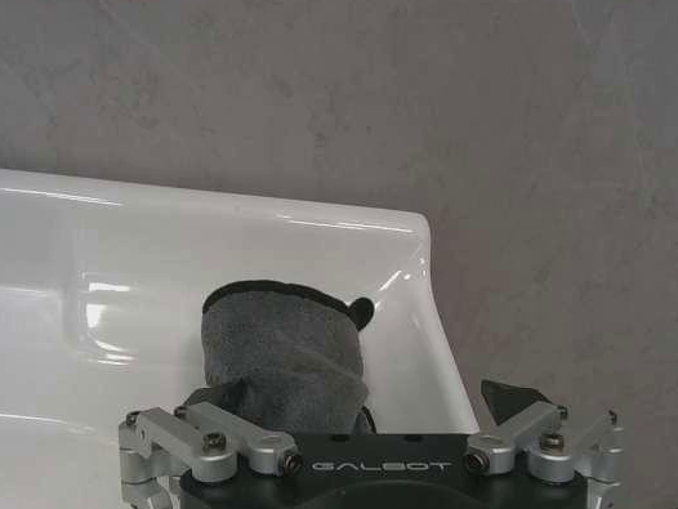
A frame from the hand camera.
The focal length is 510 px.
> If I drew a straight line from the point at [602, 81] to the point at [81, 456], how long would it be in cm?
37 centimetres
> Which is nearest the camera out of the point at [411, 65] and the point at [647, 273]?
The point at [411, 65]
> Q: distance between the point at [473, 153] and the point at [411, 65] in cm?
8 centimetres
> Which of the point at [615, 367] and the point at [81, 456] is at the greater distance from the camera?
The point at [615, 367]
> Roughly how far is the point at [416, 345] from the point at [615, 367] in the actual scene in cm?
33 centimetres
> Need to know the nearer one: the point at [416, 345] or the point at [473, 153].
The point at [416, 345]
> I'd like the distance from the camera to the point at [602, 81]. [cm]
32 centimetres
